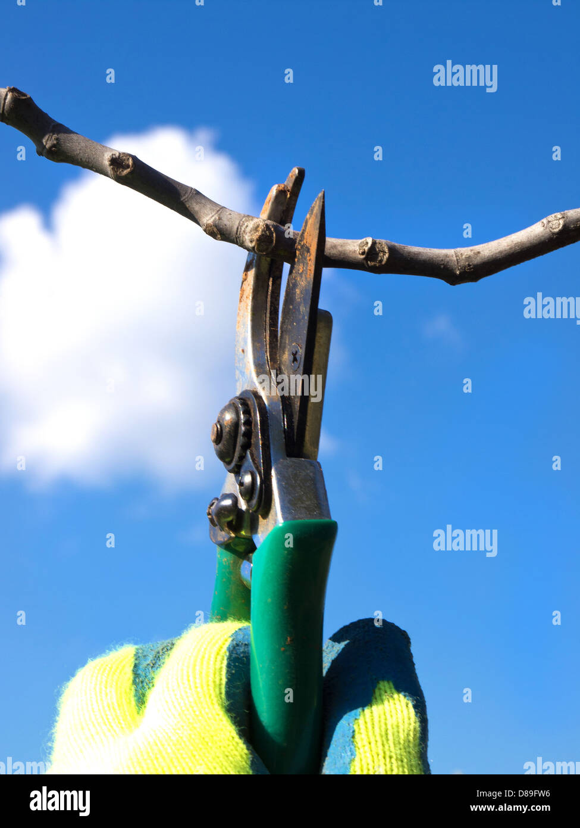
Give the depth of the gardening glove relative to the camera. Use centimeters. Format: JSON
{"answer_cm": 34.2}
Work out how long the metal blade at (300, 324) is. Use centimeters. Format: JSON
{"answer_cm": 7.1}
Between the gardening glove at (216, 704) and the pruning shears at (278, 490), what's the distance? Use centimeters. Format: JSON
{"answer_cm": 5.6}
